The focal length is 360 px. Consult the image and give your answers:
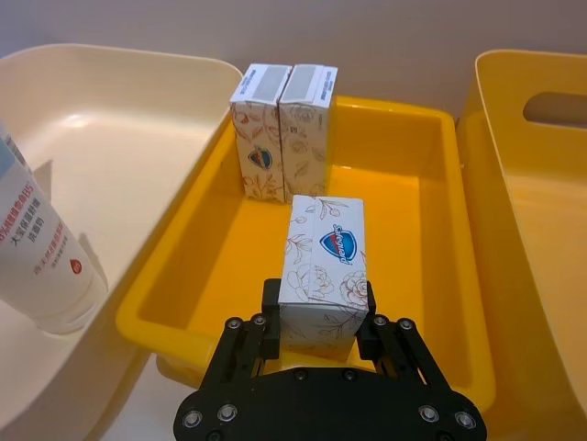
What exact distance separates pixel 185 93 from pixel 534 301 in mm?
354

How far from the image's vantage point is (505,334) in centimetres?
15.7

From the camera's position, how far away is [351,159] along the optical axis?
1.143 feet

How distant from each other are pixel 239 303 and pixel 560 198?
1.015ft

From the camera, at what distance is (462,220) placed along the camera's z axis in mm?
223

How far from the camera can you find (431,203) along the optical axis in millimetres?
287

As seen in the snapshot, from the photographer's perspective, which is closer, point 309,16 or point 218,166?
point 218,166

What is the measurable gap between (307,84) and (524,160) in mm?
224

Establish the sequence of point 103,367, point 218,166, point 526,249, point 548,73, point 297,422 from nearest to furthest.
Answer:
point 297,422, point 526,249, point 103,367, point 218,166, point 548,73

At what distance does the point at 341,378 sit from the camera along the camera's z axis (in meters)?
0.121

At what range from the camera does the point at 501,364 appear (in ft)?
0.520

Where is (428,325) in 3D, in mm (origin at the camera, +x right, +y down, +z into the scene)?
(90, 71, 243)

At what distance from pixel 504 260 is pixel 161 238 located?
0.589ft

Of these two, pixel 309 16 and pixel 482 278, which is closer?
pixel 482 278

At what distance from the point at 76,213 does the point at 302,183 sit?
201 millimetres

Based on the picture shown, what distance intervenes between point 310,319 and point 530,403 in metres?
0.088

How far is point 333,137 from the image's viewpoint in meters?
0.304

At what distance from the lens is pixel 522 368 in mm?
141

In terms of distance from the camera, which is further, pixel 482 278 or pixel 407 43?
pixel 407 43

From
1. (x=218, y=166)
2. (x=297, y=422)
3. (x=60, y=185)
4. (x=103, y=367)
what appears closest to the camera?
(x=297, y=422)

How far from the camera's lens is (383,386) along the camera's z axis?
11.8 cm

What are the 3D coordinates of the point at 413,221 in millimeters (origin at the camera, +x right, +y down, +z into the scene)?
(102, 1, 312)

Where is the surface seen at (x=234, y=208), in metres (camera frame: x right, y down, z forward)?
(-0.051, -0.010, 0.303)
